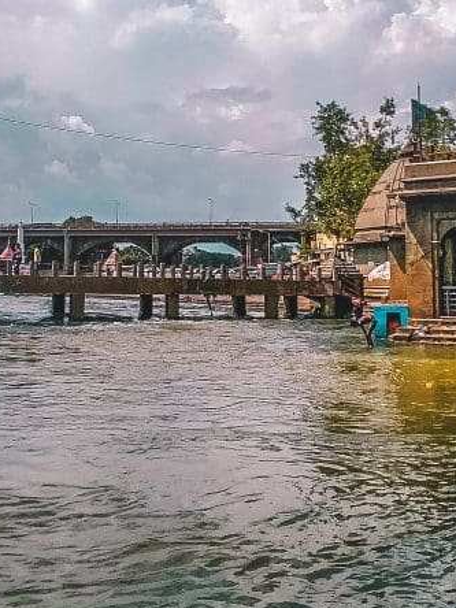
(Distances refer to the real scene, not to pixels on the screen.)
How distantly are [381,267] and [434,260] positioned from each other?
20.2 m

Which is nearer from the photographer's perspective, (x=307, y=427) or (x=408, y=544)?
(x=408, y=544)

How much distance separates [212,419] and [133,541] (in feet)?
23.3

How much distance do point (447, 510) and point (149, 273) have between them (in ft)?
150

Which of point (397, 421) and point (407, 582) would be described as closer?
point (407, 582)

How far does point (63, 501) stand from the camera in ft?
29.3

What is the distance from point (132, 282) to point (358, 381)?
2835cm

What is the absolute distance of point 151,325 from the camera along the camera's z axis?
46928 mm

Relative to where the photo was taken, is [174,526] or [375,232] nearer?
[174,526]

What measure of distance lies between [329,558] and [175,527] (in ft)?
4.95

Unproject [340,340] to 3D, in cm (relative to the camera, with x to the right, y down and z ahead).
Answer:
(475, 144, 3630)

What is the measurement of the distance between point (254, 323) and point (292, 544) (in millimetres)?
41413

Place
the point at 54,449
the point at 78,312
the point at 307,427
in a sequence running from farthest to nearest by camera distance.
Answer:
the point at 78,312 > the point at 307,427 > the point at 54,449

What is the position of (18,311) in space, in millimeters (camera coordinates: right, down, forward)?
(-16212, 565, 61810)

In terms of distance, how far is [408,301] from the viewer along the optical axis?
37263 mm

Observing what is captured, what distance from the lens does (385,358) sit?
2789 cm

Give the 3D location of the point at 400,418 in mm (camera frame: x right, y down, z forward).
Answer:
(3045, 1981, 15449)

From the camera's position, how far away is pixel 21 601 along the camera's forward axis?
6.25 metres

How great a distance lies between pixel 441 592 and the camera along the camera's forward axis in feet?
22.7

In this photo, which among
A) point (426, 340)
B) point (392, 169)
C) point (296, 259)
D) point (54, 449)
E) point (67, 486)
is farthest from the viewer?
point (296, 259)

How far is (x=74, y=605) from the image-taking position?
6234 mm

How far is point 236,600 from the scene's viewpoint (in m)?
6.50

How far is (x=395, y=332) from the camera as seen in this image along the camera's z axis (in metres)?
35.3
